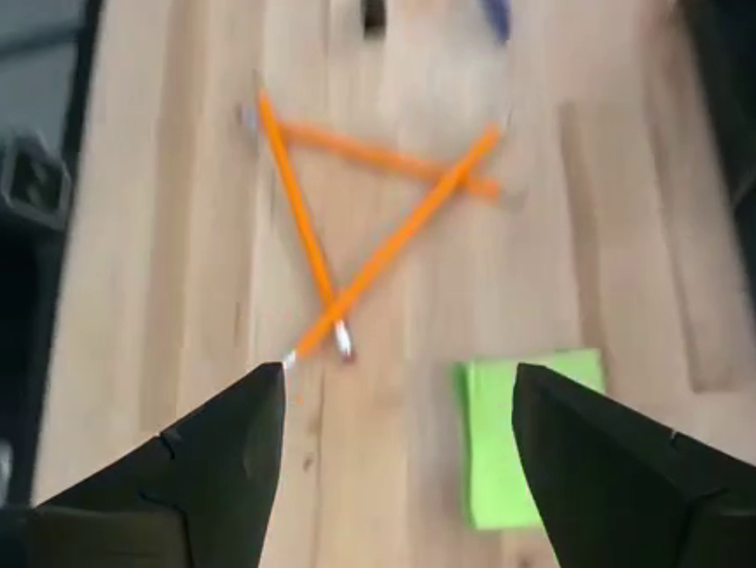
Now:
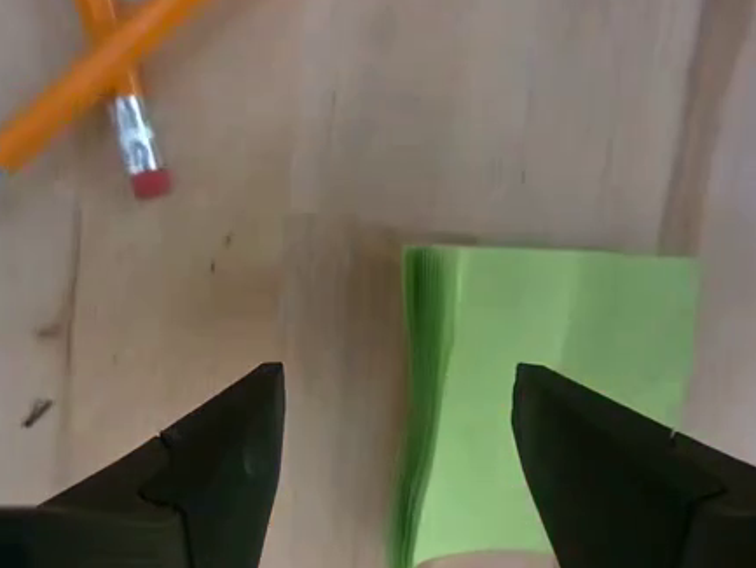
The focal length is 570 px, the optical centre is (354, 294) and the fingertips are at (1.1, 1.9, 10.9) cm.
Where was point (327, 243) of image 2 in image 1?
[422, 371]
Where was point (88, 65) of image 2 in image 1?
[326, 314]
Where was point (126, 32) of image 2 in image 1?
[338, 300]
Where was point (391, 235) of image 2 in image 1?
[449, 360]
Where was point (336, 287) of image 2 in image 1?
[427, 391]
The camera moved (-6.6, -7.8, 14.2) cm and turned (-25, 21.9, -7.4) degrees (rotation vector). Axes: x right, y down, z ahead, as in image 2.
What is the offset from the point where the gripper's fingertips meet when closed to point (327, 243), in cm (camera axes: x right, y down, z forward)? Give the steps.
Match in image 1: (422, 371)
Lens distortion: small
Corrected for the turn = (422, 371) rotated by (25, -21.9, 7.4) degrees = (201, 106)
Disparity in y = 106 - 243 = -137 px
Pixels from centre = 106 - 294 = -188 px
Depth = (focal length × move down - pixels from centre × move ahead) / disparity = (570 × (-7.8) - (-188) × 14.2) / (-137) = (-4446 - (-2669.6)) / (-137) = -1776.4 / (-137) = 13.0 cm
Right of the camera = (x - centre x) × depth / focal length = (327 - 354) × 13.0 / 570 = -0.6 cm
Down from the camera = (y - centre y) × depth / focal length = (243 - 294) × 13.0 / 570 = -1.2 cm
Offset = (right, down, depth) - fingertips = (-0.6, -1.2, 13.0) - (1.1, 1.9, 10.9) = (-1.7, -3.1, 2.1) cm
Would the fingertips close on that exact spot? no
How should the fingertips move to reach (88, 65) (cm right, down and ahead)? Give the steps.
Match in image 1: (326, 314)
Lens distortion: small
Corrected for the turn = (326, 314) rotated by (25, -21.9, 7.4) degrees = (90, 16)
Disparity in y = 16 - 65 = -49 px
Pixels from centre = 16 - 294 = -278 px
Depth = (focal length × move down - pixels from centre × move ahead) / disparity = (570 × (-7.8) - (-278) × 14.2) / (-49) = (-4446 - (-3947.6)) / (-49) = -498.4 / (-49) = 10.2 cm
Right of the camera = (x - centre x) × depth / focal length = (88 - 354) × 10.2 / 570 = -4.8 cm
Down from the camera = (y - centre y) × depth / focal length = (65 - 294) × 10.2 / 570 = -4.1 cm
Offset = (right, down, depth) - fingertips = (-4.8, -4.1, 10.2) - (1.1, 1.9, 10.9) = (-5.9, -6.0, -0.7) cm
Would the fingertips close on that exact spot? no
